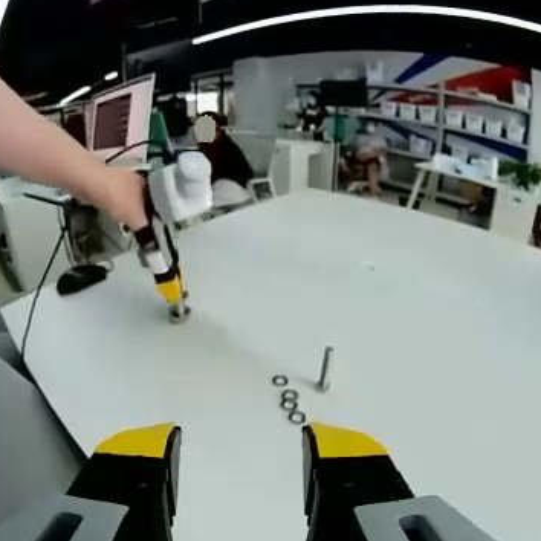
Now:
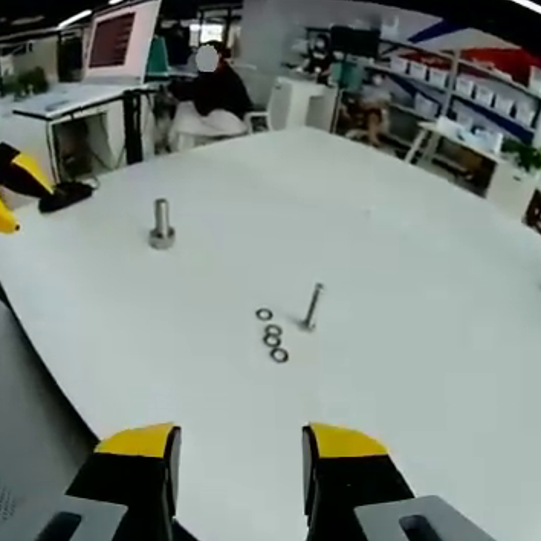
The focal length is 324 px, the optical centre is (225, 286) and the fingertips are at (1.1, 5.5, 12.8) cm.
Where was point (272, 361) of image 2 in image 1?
[289, 423]
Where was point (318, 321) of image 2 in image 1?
[331, 381]
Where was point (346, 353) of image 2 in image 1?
[360, 407]
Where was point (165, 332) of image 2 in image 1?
[186, 403]
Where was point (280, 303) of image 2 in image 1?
[294, 368]
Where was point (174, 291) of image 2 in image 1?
[193, 364]
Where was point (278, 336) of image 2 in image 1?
[295, 400]
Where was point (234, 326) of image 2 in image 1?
[250, 393]
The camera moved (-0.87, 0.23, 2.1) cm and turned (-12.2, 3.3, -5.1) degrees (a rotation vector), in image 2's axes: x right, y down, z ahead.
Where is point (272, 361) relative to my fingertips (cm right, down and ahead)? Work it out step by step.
Same point in image 1: (289, 423)
Lens distortion: too large to triangulate
Depth ≈ 31.1 cm
Right of the camera ≈ 4.6 cm
Down from the camera ≈ 7.4 cm
From the fingertips = (right, down, depth) − fingertips = (4.6, 7.4, 31.1) − (1.1, 5.5, 12.8) = (3.5, 1.9, 18.3) cm
Between the fingers? no
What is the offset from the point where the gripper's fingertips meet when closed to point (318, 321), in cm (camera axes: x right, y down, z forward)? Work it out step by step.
Same point in image 1: (331, 381)
Lens distortion: too large to triangulate
Depth ≈ 35.6 cm
Right of the camera ≈ 10.5 cm
Down from the camera ≈ 4.0 cm
From the fingertips = (right, down, depth) − fingertips = (10.5, 4.0, 35.6) − (1.1, 5.5, 12.8) = (9.4, -1.5, 22.8) cm
Between the fingers? no
